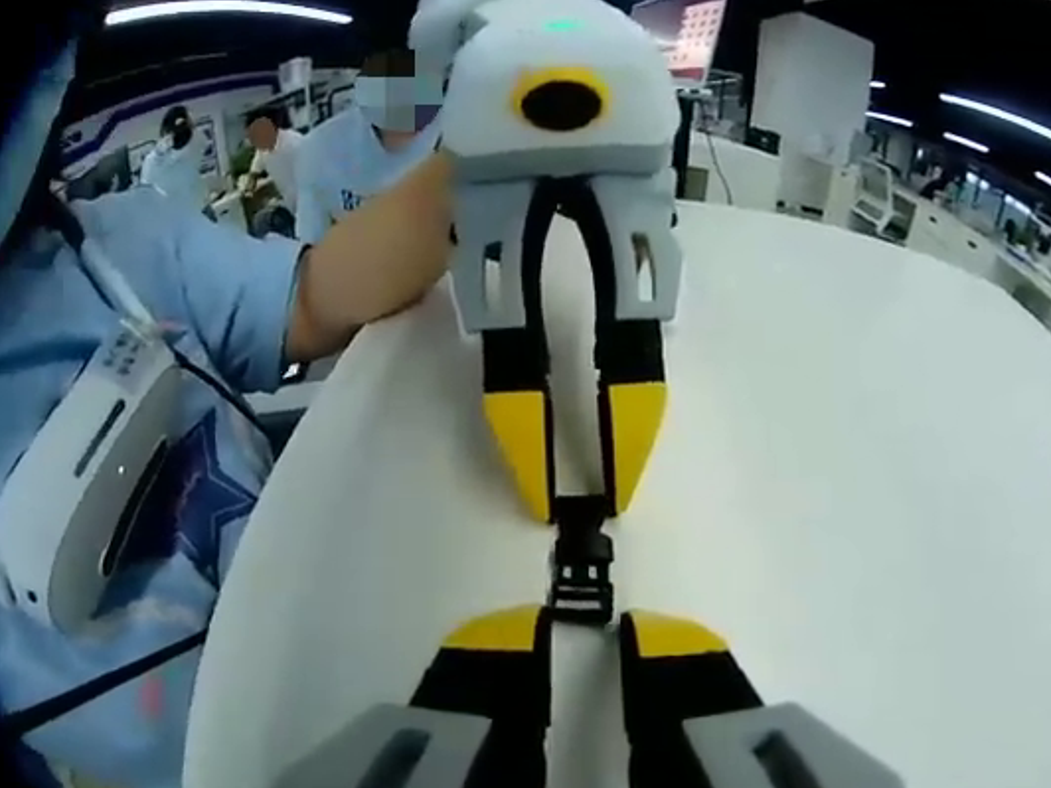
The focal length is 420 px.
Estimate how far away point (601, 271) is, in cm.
14.1
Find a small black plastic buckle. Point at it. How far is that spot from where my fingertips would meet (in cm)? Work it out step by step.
Where the fingertips would meet: pixel (622, 601), depth ≈ 12.8 cm
Small black plastic buckle: pixel (581, 593), depth ≈ 13.1 cm
Forward = object depth − fingertip depth = 13.1 − 12.8 = 0.3 cm
Right of the fingertips ≈ -1.3 cm
Down from the fingertips ≈ -0.2 cm
Distance = √(forward² + right² + down²) = √(0.3² + (-1.3)² + (-0.2)²) = 1.3 cm
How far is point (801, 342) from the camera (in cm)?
26.8
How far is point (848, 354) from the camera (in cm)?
26.3
